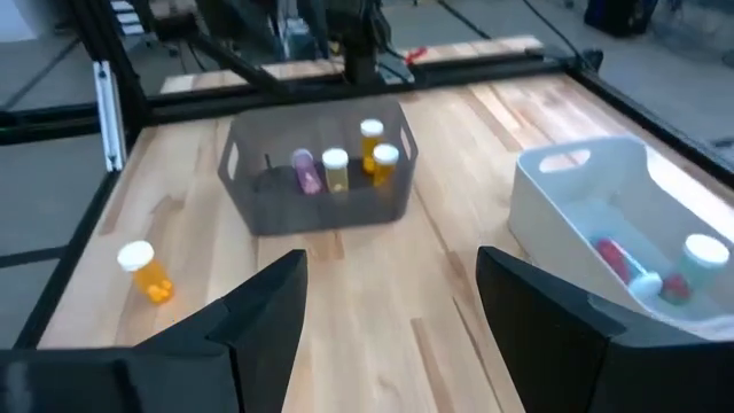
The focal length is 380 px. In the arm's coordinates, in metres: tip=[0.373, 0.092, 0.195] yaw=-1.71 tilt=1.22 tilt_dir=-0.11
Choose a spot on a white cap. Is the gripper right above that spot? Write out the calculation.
White cap: at (135, 252)
Where the gripper would land: below the picture
Offset right in the picture ≈ -0.213 m
Offset up in the picture ≈ 0.137 m
Picture right, in the arm's axes = (cos(yaw), sin(yaw)) = (cos(-1.71), sin(-1.71)) = (-0.139, -0.990)
Picture up, in the arm's axes = (-sin(yaw), cos(yaw)) = (0.990, -0.139)
Move = offset right × picture right + offset up × picture up = -0.213 × (-0.139, -0.990) + 0.137 × (0.990, -0.139) = (0.165, 0.192) m
Target = tip + move = (0.373, 0.092) + (0.165, 0.192) = (0.538, 0.284) m
Distance to move = √(0.165² + 0.192²) = 0.253 m
Lined up (within 0.02 m)? 0.253 ≥ 0.02, so no
